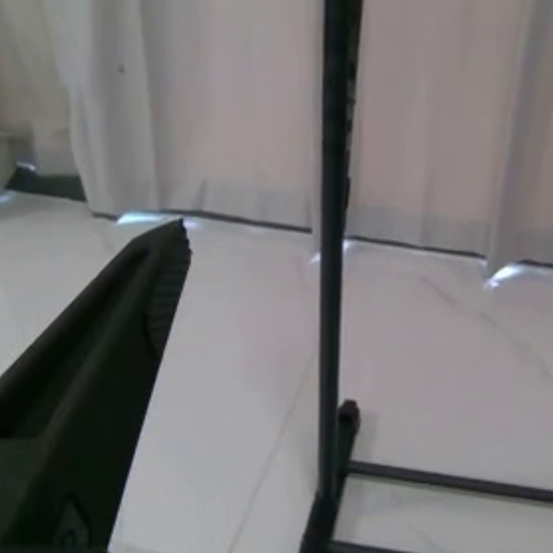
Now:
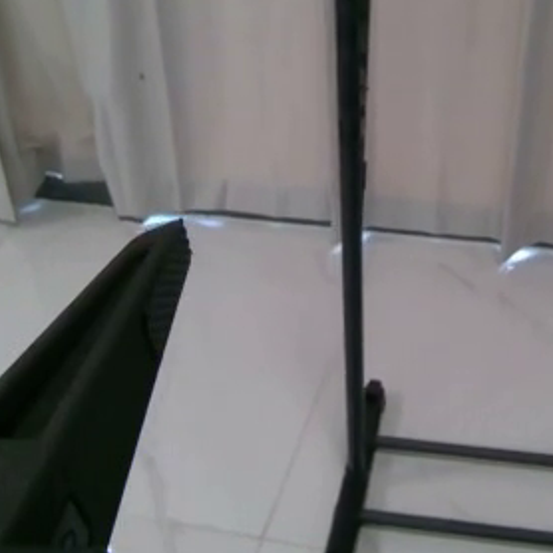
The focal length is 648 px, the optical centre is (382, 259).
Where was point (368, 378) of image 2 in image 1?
[343, 398]
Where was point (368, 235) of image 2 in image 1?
[350, 244]
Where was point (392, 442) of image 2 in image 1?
[366, 468]
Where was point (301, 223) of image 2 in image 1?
[280, 229]
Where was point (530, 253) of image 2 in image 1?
[515, 270]
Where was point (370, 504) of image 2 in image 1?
[339, 535]
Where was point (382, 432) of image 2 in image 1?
[356, 457]
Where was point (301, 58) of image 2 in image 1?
[288, 59]
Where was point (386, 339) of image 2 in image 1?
[364, 355]
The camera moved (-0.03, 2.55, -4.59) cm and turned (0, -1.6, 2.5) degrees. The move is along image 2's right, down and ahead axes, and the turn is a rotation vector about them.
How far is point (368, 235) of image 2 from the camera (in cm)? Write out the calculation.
Same point in image 1: (350, 244)
Lens distortion: small
Corrected for the turn = (350, 244) rotated by (0, 1.6, -2.5) degrees = (367, 245)
Shift in y = 245 - 235 = 10 px
Pixels from centre = 245 - 259 = -14 px
Depth = (focal length * move down - pixels from centre * move ahead) / shift = (648 * 2.55 - (-14) * (-4.59)) / 10 = (1652.4 - 64.26) / 10 = 1588.14 / 10 = 158.8 cm
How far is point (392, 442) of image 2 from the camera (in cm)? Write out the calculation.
Same point in image 1: (366, 468)
Lens distortion: small
Corrected for the turn = (366, 468) rotated by (0, 1.6, -2.5) degrees = (393, 468)
Shift in y = 468 - 442 = 26 px
Pixels from centre = 468 - 259 = 209 px
Depth = (focal length * move down - pixels from centre * move ahead) / shift = (648 * 2.55 - 209 * (-4.59)) / 26 = (1652.4 - (-959.31)) / 26 = 2611.71 / 26 = 100.5 cm
